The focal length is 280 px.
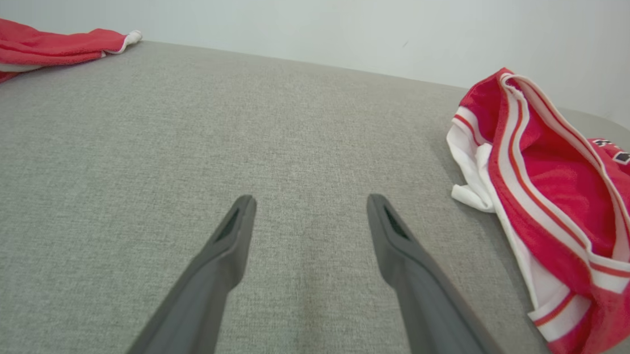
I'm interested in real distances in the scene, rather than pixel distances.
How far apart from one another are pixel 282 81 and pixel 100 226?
229 millimetres

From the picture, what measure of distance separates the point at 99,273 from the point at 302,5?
23.86 inches

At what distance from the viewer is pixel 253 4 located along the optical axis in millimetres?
559

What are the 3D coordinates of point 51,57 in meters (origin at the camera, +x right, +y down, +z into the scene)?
(-0.266, -0.120, 0.253)

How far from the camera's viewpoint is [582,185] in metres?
0.209

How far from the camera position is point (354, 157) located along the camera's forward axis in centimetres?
23.1

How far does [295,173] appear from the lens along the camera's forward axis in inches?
8.09

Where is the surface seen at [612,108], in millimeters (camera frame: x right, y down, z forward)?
(973, -224, 887)

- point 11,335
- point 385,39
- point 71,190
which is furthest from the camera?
point 385,39

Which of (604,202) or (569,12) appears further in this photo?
(569,12)

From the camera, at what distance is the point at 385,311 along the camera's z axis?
155 millimetres

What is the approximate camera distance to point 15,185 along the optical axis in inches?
6.25

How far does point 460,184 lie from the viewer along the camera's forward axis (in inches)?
9.20

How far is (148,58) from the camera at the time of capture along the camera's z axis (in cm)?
31.7

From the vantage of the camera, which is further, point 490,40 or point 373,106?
point 490,40

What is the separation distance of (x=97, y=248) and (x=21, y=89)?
212 mm

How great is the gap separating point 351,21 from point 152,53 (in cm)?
43.9

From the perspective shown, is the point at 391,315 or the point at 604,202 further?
the point at 604,202

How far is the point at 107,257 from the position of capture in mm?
144

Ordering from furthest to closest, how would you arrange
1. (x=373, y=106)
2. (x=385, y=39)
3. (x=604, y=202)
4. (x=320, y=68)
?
(x=385, y=39) → (x=320, y=68) → (x=373, y=106) → (x=604, y=202)

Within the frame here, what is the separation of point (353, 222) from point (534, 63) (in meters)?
0.846

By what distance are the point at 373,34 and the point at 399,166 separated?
1.690 feet

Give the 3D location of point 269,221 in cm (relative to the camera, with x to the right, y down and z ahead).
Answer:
(-2.9, 2.8, 17.5)
